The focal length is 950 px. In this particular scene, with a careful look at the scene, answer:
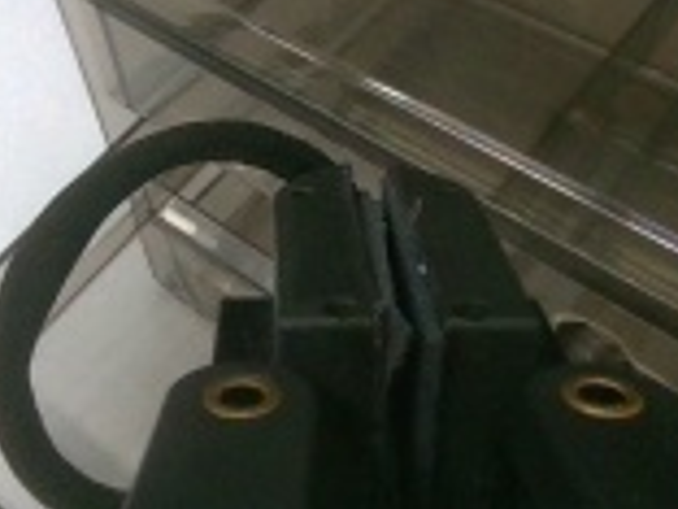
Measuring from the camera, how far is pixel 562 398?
2.94 inches

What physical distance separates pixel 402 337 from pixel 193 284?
148 mm

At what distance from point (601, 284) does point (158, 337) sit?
139mm

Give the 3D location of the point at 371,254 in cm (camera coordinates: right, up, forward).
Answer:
(0.3, 0.0, 9.3)

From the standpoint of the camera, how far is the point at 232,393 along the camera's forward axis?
75 mm

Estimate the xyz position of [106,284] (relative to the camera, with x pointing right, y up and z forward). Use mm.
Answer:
(-61, -8, 246)

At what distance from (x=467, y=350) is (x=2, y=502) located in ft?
0.555

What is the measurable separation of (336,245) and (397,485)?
0.90 inches

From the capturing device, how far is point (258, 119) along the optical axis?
150mm

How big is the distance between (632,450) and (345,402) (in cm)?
2.4

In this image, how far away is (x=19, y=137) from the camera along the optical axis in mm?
275

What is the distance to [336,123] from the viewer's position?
138 mm

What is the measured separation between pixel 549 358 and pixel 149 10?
9.9 cm

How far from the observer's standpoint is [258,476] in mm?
66

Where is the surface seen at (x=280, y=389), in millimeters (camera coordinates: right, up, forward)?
(-5, -10, 75)

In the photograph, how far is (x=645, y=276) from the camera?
12.2 cm

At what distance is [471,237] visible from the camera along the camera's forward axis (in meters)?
0.093

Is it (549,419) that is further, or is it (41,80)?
(41,80)

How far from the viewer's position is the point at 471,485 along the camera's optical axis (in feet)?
0.274
